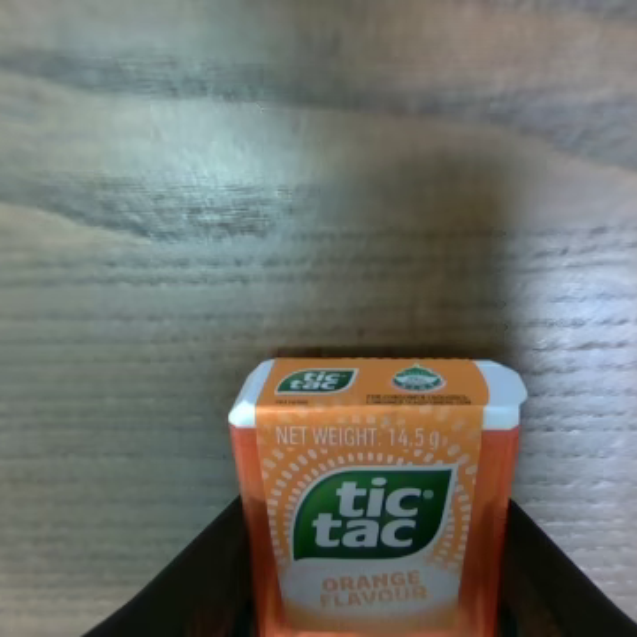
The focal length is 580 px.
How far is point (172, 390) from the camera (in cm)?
9.7
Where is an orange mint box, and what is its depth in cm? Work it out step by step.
Position in the image: (374, 439)
Edges: (243, 498), (508, 498)
Span in the image = 508 - 243 = 265 px
True span ≈ 3.8 cm
Depth = focal length × true span / span in the image = 580 × 3.8 / 265 = 8.3 cm
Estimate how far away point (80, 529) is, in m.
0.106
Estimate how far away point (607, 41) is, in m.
0.080
